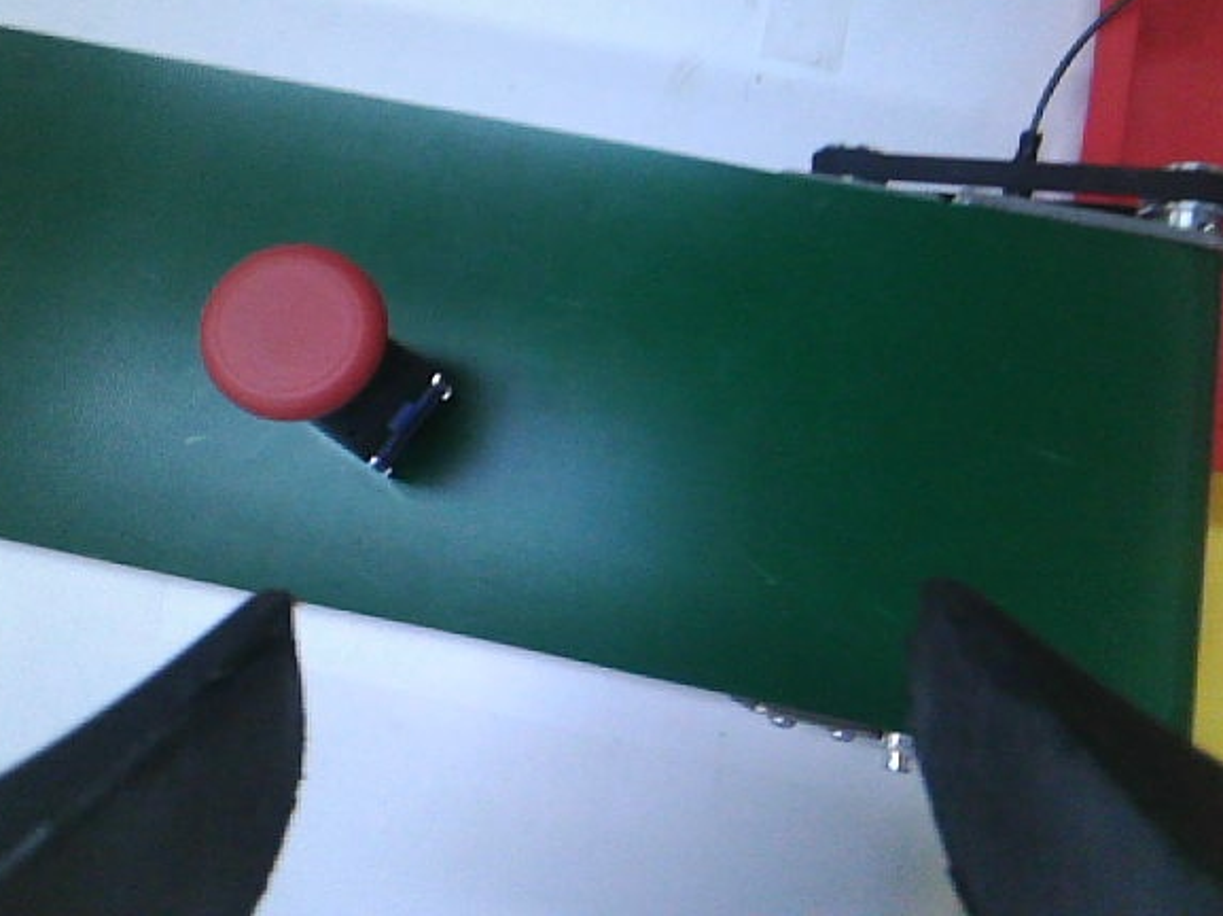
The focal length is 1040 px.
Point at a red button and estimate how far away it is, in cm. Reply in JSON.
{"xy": [295, 321], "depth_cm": 20.8}
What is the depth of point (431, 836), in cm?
32.6
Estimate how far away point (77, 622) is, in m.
0.34
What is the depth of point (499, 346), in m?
0.29
